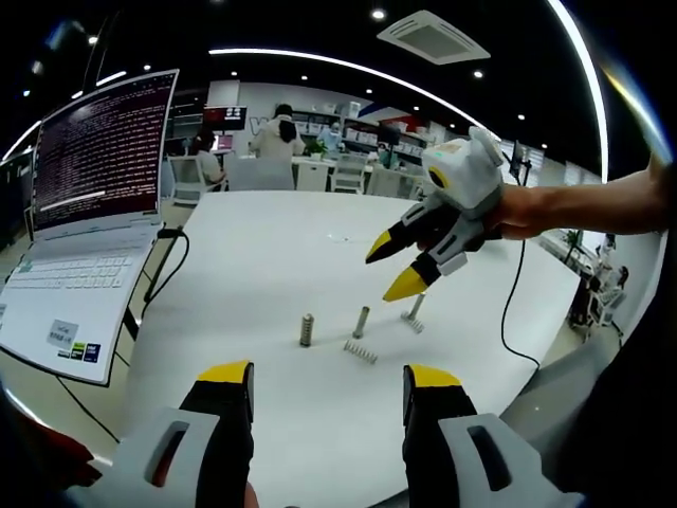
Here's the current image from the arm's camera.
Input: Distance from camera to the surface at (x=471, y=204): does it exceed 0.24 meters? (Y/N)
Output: N
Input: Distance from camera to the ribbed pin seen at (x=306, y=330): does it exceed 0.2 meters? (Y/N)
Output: Y
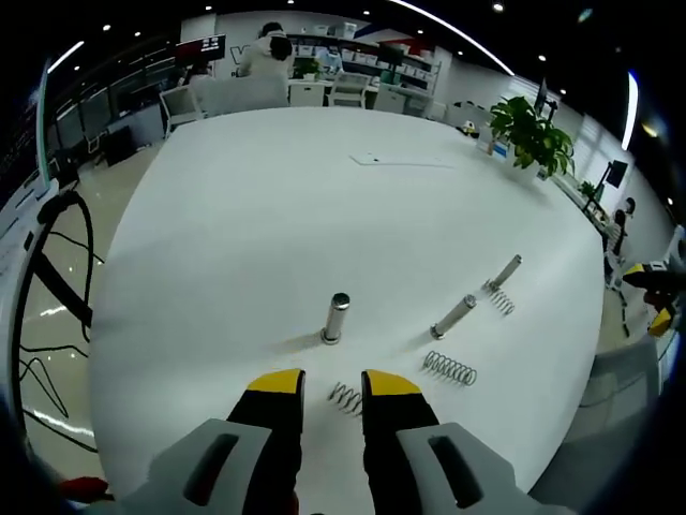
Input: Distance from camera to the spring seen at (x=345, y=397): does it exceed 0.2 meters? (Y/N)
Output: N
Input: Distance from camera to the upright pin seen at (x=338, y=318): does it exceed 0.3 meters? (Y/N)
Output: N
